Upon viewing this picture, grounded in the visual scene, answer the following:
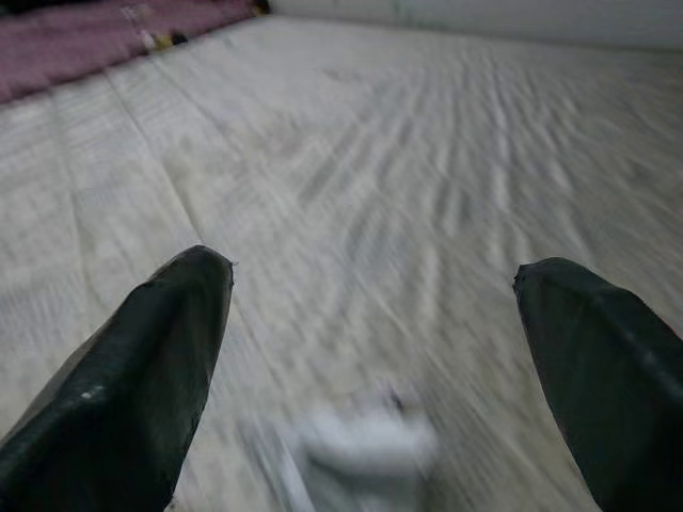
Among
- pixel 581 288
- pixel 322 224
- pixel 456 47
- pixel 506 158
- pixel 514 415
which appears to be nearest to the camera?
pixel 581 288

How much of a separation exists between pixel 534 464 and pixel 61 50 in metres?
1.055

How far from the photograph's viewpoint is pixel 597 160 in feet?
1.884

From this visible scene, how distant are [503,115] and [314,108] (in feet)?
0.994

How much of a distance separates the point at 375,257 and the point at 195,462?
213 millimetres

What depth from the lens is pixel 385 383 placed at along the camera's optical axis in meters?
0.277

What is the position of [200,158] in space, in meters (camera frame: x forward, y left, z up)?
(0.536, 0.174, 0.119)

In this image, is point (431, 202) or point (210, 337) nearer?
point (210, 337)

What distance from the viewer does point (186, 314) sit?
2.88 inches

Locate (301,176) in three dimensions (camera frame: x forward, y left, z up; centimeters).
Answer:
(50.1, 4.5, 9.0)

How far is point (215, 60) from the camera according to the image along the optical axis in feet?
2.999

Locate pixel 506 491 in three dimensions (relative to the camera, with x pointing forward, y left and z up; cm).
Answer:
(22.6, -8.6, -12.3)

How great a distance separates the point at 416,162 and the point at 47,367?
42.9 centimetres

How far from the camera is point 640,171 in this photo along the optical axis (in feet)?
1.817

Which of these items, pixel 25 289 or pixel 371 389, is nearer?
pixel 371 389

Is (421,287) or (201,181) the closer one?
(421,287)

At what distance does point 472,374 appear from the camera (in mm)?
284

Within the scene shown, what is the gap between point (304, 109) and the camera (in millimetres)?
684

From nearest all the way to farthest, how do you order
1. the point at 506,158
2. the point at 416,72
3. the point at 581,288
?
the point at 581,288 → the point at 506,158 → the point at 416,72

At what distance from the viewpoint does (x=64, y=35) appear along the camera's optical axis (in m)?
0.948

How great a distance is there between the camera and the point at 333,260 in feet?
1.237

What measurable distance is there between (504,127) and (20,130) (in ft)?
2.276

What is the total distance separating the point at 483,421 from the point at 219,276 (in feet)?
0.717
